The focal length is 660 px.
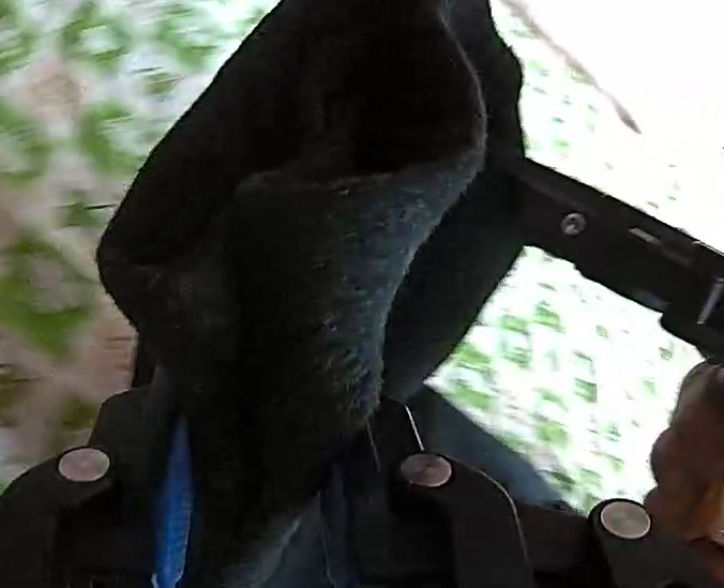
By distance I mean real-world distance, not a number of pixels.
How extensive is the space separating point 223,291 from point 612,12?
2.015 feet

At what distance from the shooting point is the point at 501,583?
7.3cm

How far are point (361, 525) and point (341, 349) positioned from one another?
1.00 inches

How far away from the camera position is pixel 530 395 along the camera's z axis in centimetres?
41.9

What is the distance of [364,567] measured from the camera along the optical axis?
7.9 centimetres

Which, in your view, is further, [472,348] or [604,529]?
[472,348]

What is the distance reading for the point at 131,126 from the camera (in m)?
0.291

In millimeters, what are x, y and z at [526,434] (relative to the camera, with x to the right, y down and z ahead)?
(102, 88, 396)

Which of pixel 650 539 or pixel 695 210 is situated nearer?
pixel 650 539

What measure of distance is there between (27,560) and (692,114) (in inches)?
29.83

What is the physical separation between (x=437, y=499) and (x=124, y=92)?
0.900ft

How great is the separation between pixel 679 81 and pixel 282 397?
2.248ft

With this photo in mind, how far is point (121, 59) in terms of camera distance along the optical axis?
0.985 feet

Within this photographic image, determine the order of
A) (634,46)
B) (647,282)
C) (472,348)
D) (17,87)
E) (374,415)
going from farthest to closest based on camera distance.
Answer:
(634,46)
(472,348)
(17,87)
(647,282)
(374,415)

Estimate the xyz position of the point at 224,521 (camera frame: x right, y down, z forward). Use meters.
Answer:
(-0.023, 0.040, 0.110)

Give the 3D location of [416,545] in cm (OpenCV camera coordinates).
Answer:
(0.8, 3.4, 8.4)

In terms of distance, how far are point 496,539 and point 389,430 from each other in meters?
0.029

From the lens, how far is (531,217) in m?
0.142

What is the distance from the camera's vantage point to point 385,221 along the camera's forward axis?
0.090 m

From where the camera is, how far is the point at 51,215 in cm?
24.2

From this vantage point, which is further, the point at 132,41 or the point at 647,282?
the point at 132,41

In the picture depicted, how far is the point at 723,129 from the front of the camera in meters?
0.675

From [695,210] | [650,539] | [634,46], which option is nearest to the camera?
[650,539]
